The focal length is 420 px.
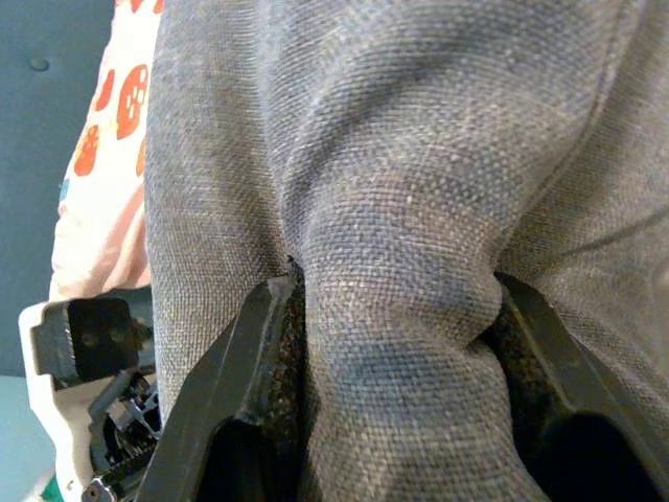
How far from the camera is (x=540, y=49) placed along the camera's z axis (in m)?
0.06

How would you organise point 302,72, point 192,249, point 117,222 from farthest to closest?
point 117,222 > point 192,249 > point 302,72

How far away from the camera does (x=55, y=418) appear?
18.0 centimetres

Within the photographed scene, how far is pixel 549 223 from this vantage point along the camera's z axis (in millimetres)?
90

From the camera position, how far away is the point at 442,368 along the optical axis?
2.43 inches

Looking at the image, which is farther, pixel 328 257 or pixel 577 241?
pixel 577 241

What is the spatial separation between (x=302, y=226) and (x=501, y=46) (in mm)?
44

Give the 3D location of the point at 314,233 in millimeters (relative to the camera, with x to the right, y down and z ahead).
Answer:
(-4, -2, 73)

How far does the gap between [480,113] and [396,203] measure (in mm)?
18

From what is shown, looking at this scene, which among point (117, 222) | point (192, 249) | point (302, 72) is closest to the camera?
point (302, 72)

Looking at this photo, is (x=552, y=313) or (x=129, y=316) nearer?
(x=552, y=313)

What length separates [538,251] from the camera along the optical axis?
9.4cm

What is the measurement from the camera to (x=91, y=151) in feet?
1.92

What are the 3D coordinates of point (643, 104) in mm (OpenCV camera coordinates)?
(62, -28, 87)

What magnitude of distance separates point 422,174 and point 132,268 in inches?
21.97

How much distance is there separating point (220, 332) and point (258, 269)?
1.7cm

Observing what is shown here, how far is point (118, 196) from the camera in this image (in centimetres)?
50.3

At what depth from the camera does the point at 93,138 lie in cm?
59.2

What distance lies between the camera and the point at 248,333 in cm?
7.1

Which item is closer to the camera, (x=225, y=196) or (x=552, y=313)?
(x=552, y=313)

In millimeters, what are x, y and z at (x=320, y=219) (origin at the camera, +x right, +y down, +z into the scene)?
(-3, -4, 72)

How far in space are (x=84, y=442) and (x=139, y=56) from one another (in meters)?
0.49

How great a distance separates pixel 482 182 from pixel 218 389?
1.97 inches
